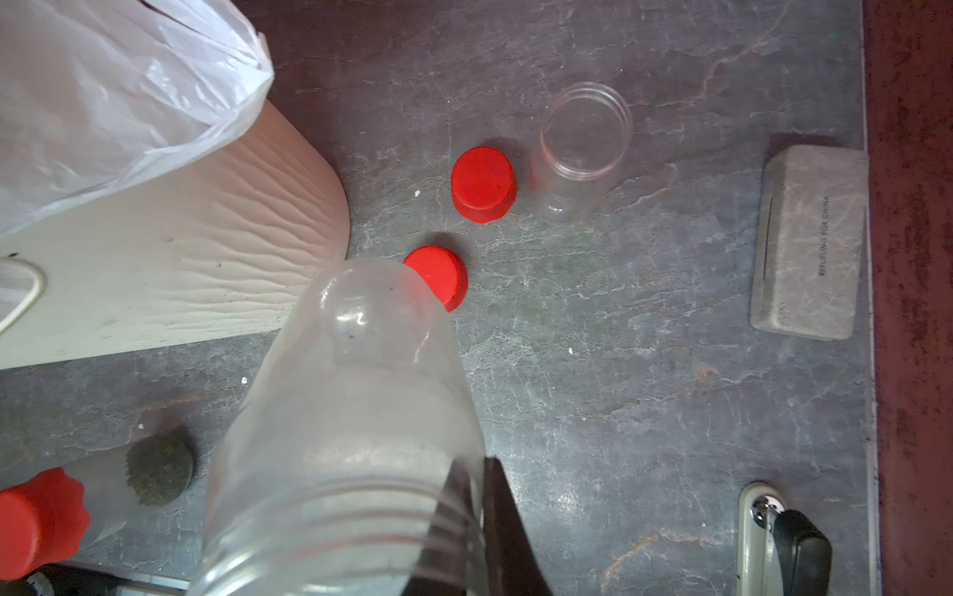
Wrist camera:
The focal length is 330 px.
Planning a pinch grasp on the red lid at <481, 179>: how wide is it in millimeters? Digits only.
66
Which lies at the greater depth: the red lid at <481, 179> or the white bag?
red lid
